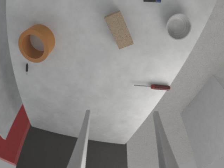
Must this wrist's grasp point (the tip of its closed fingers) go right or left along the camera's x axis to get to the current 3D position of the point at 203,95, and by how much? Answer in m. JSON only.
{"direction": "right", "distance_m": 1.228}

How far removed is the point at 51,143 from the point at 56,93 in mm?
372

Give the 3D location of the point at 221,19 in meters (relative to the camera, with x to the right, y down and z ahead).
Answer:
(1.131, -0.676, 0.946)

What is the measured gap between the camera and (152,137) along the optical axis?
2.47 meters

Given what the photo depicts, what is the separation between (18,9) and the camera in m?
0.28

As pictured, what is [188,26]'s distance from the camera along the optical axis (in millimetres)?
302

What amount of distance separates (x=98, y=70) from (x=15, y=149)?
1.39 meters

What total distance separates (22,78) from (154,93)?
522 mm

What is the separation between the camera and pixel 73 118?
0.61 metres

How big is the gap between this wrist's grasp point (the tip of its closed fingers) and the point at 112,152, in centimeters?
69.8

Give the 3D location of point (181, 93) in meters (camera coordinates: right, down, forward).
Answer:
(0.946, 0.126, 1.640)

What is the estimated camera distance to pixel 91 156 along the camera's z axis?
67.9cm

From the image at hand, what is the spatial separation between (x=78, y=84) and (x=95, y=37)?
18.8 centimetres

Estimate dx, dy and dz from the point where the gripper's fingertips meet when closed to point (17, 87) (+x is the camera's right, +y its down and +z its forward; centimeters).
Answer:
(-61.5, -0.8, 56.0)

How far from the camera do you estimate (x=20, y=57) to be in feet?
1.28

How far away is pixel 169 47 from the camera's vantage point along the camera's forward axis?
36.5 centimetres

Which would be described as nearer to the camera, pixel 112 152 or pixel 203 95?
pixel 112 152

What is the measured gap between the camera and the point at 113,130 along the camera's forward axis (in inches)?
26.52

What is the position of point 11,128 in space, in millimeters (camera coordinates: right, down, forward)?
(-1181, 519, 1195)

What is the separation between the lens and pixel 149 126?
218.0 cm

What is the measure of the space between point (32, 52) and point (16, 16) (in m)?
0.13

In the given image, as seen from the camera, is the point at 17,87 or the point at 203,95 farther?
the point at 203,95

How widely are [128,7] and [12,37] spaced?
376mm
